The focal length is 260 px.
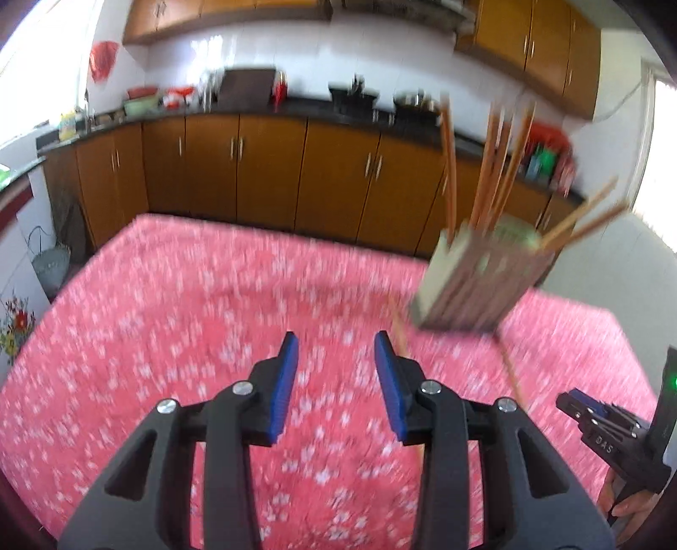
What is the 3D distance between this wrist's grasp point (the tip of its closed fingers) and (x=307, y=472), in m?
0.12

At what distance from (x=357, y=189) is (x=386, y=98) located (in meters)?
0.81

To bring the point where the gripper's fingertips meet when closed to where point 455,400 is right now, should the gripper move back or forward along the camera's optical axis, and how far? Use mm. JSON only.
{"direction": "back", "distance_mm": 61}

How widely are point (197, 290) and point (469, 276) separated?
0.31 metres

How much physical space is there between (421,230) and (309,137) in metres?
0.84

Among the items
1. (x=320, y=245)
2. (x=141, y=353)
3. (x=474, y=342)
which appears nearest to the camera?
(x=141, y=353)

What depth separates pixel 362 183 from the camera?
1.35 m

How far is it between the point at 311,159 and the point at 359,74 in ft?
2.73

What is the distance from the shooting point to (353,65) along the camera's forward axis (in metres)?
1.36

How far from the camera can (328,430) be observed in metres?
0.19

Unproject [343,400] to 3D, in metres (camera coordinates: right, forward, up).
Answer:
(0.006, 0.216, -0.112)

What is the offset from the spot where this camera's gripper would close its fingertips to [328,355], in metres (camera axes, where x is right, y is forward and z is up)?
(-0.008, 0.122, -0.044)

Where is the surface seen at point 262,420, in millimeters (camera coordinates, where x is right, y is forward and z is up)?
(-21, 64, -41)

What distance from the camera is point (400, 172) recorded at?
1.29m

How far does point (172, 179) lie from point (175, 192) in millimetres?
92

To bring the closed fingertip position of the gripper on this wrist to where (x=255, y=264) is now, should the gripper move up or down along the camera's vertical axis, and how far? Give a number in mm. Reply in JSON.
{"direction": "up", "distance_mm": 51}

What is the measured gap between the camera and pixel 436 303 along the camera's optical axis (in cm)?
27.3

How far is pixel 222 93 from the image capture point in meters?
1.44

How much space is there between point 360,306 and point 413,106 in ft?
4.63

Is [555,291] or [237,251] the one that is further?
[555,291]

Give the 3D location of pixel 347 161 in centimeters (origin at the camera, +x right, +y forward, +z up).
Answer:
(5.3, 128.3, 60.5)

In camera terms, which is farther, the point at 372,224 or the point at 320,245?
the point at 372,224

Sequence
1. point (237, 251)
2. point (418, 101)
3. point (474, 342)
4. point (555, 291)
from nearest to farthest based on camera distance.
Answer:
point (474, 342) < point (237, 251) < point (418, 101) < point (555, 291)

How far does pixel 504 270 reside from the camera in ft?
0.77

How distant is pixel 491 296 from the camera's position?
26.2 cm

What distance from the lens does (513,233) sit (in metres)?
0.27

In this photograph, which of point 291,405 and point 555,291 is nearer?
point 291,405
